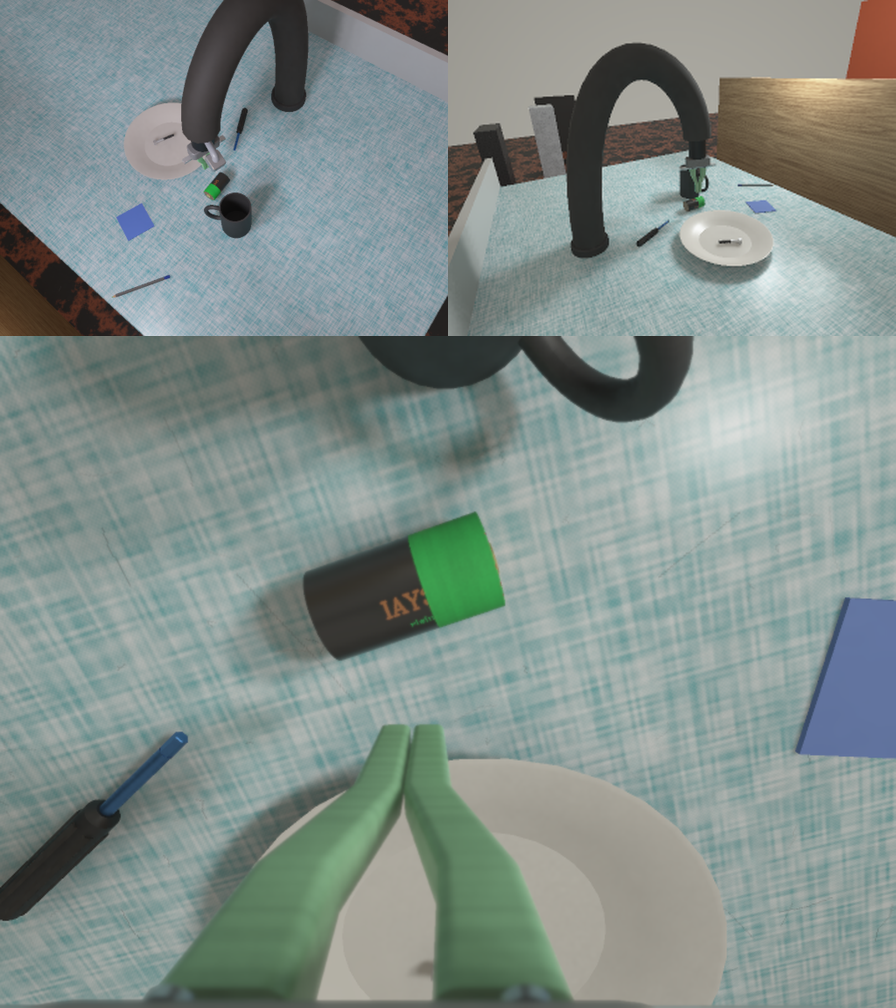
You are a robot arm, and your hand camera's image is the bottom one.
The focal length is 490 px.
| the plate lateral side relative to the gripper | right |
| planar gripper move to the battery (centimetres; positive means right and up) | -0.5, +3.4 |
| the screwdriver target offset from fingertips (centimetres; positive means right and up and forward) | -14.3, -7.1, +5.4 |
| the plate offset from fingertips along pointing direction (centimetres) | 7.1 |
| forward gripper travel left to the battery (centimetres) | 3.8 |
